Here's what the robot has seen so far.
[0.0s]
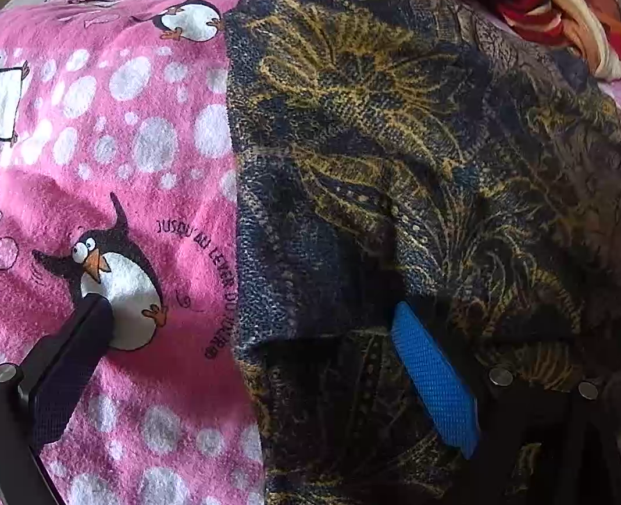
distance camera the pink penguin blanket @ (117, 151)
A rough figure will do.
12 cm.
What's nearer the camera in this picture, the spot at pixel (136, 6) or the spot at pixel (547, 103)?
The spot at pixel (547, 103).
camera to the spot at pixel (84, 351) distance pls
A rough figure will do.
8 cm.
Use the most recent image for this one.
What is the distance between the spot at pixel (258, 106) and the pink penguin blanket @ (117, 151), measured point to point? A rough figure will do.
6 cm.
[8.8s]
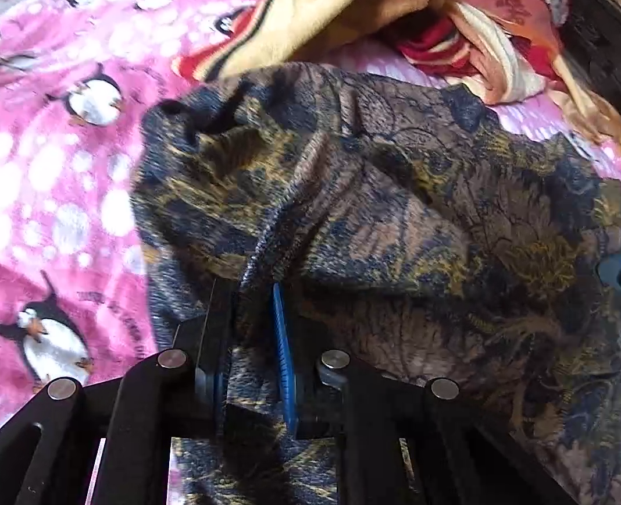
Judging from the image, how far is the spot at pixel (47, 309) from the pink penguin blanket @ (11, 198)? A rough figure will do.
6 cm.
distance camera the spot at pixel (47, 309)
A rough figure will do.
13 cm.
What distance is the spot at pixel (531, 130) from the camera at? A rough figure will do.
28 cm.
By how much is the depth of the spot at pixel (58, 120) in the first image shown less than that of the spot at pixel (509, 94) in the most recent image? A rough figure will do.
15 cm.
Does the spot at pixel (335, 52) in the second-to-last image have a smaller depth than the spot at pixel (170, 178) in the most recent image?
Yes.
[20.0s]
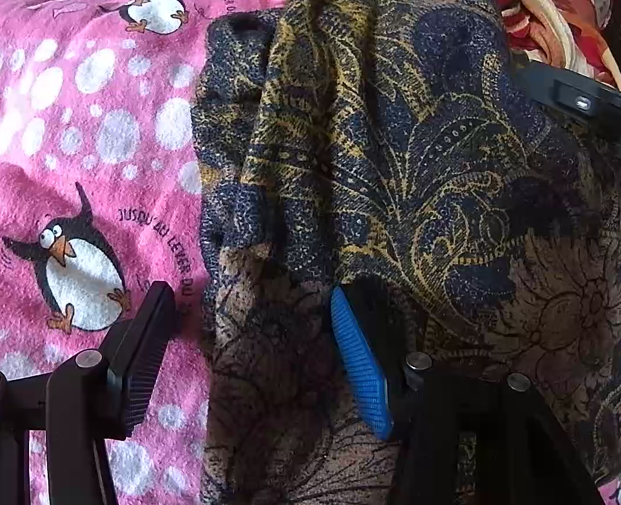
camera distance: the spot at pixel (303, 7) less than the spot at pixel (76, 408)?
No.
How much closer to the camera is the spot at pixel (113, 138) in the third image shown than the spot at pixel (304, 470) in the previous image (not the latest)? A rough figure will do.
2 cm.
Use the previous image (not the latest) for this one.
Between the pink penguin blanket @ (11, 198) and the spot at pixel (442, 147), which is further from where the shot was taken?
The spot at pixel (442, 147).
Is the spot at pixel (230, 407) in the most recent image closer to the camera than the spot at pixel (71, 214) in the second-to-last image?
Yes.
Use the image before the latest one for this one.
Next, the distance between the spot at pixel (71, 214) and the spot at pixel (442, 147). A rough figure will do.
20 cm.
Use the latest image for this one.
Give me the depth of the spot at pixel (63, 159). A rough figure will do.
12 cm.
